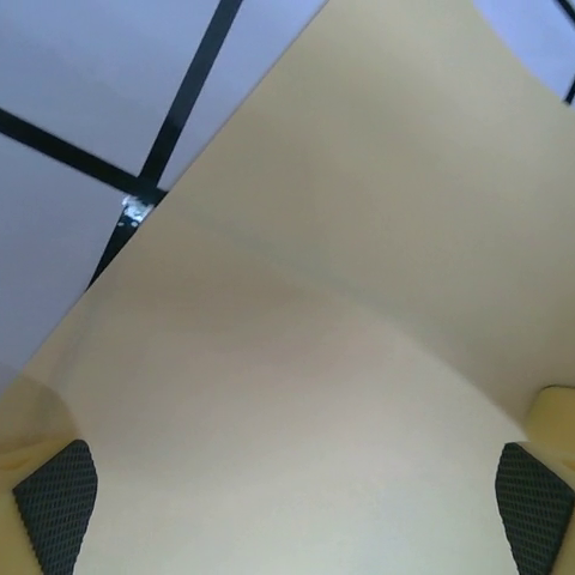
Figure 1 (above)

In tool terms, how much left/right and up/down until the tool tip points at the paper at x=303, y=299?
right 0.2 cm, then up 1.9 cm
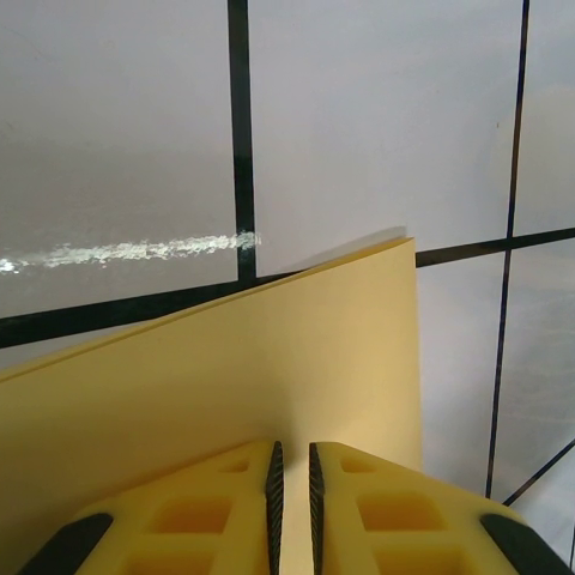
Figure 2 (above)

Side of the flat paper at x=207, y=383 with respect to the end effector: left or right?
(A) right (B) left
(B) left
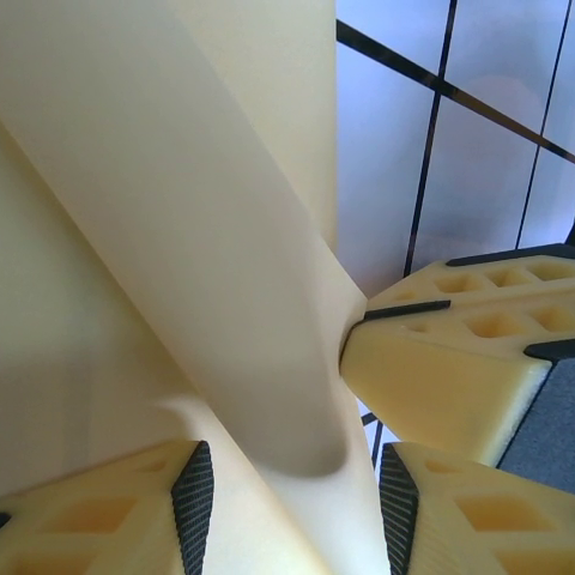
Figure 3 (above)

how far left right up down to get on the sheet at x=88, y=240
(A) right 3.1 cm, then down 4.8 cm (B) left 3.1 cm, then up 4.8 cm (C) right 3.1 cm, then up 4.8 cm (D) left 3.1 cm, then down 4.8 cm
(B) left 3.1 cm, then up 4.8 cm
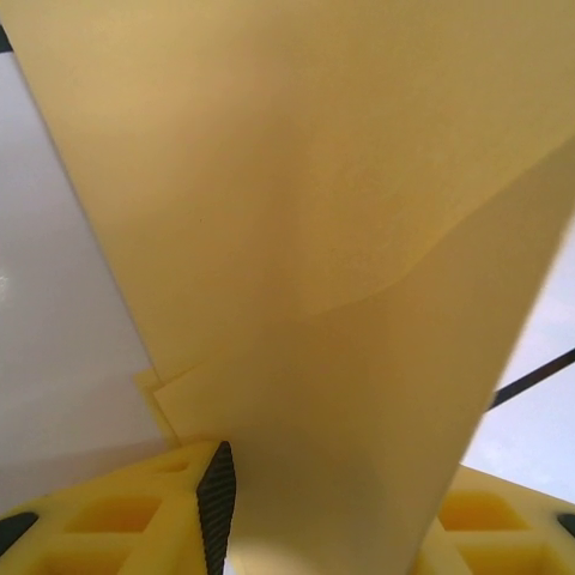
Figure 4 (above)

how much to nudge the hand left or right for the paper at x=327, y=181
right 0.6 cm
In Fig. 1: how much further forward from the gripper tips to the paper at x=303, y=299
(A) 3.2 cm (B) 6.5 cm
(A) 3.2 cm
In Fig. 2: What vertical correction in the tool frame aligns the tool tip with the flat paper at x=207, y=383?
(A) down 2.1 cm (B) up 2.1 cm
(B) up 2.1 cm
